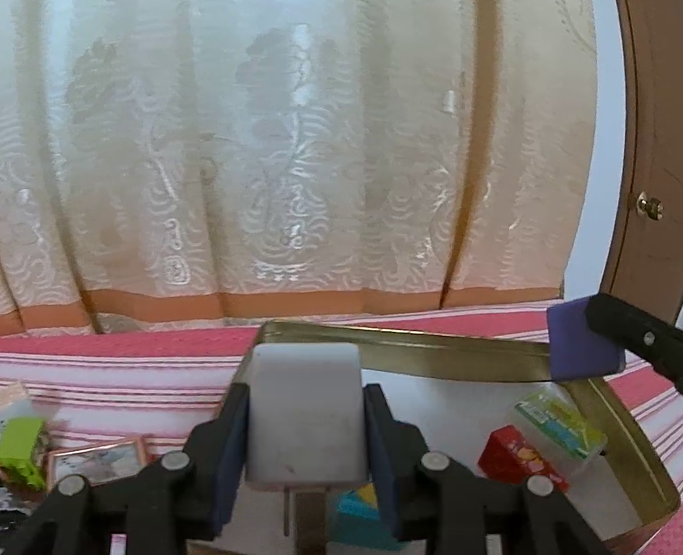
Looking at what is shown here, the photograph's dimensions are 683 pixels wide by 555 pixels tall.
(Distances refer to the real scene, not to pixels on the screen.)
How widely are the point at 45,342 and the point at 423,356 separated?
391 millimetres

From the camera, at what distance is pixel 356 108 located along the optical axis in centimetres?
31.3

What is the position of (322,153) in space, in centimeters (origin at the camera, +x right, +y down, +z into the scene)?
(-1.6, -11.7, 32.3)

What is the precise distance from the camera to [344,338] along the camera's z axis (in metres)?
0.290

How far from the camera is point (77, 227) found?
0.980 feet

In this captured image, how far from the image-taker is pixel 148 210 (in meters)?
0.293

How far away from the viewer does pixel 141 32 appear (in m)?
0.220

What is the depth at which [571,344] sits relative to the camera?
147 millimetres

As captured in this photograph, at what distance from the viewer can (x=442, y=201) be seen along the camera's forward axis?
38.6cm

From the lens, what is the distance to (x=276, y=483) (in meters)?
0.089

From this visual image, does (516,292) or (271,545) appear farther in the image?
(516,292)

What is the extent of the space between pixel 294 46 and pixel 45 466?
1.260 ft

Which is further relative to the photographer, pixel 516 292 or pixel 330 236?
pixel 516 292

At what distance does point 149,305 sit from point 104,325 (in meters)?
0.073

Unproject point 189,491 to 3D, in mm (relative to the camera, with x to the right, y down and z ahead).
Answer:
(-34, 48, 65)

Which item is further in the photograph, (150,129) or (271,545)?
(150,129)

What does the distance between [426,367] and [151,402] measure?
232mm

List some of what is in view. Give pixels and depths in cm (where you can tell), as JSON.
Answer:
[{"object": "red box", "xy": [518, 457], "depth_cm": 17.7}, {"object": "green-labelled packet", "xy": [559, 422], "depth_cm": 21.0}, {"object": "teal block", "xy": [363, 518], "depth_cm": 13.9}, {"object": "pink striped cloth", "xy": [141, 360], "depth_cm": 29.1}, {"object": "white block", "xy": [306, 414], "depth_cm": 10.3}, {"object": "gold tin tray", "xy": [626, 419]}]
